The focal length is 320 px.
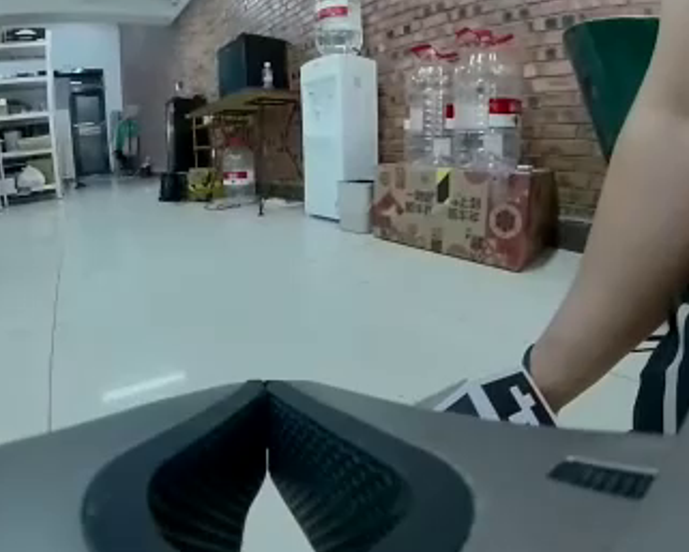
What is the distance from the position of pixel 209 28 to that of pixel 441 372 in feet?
13.154

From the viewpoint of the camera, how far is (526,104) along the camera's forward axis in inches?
48.52

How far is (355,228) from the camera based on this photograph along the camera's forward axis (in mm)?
1523

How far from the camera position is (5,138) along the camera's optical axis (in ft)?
7.125

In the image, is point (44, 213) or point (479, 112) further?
point (44, 213)

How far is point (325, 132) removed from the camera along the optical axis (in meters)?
1.575

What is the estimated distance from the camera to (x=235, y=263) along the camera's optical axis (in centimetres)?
111.5

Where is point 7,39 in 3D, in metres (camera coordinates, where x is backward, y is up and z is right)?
(-1.697, 2.502, -3.571)

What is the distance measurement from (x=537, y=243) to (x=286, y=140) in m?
1.929

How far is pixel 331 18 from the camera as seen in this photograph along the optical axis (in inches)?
54.33

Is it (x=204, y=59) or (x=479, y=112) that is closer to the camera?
(x=479, y=112)

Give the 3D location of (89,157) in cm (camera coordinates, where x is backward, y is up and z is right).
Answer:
(-470.1, 216.8, -485.4)

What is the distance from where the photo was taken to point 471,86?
111.4 cm

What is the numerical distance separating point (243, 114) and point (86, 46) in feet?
15.660

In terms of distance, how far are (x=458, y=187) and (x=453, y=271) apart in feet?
0.968

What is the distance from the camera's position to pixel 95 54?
153.97 inches

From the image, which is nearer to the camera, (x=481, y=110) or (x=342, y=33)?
(x=481, y=110)

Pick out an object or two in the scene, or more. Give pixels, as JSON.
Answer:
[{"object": "water dispenser", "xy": [335, 125]}]
